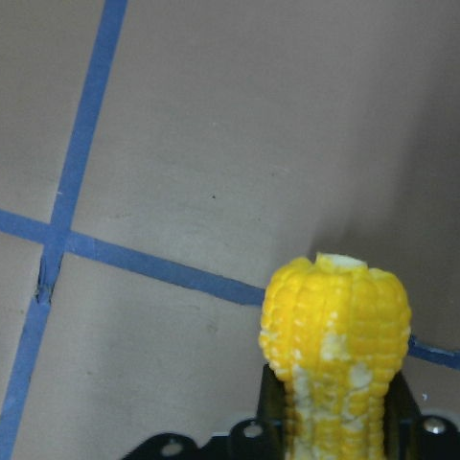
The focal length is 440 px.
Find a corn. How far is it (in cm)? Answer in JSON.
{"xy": [333, 337], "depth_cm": 13.2}
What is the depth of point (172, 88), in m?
0.204
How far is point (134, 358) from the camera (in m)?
0.214
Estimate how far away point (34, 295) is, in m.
0.211
